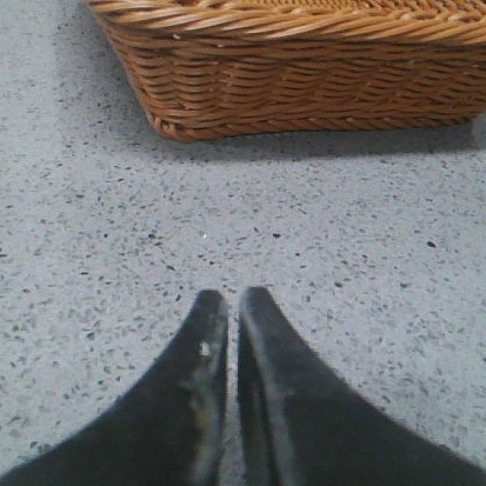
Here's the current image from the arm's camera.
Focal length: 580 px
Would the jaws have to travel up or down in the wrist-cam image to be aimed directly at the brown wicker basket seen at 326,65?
up
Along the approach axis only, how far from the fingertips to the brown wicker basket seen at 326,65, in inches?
5.2 inches
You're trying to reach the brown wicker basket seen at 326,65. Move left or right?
right
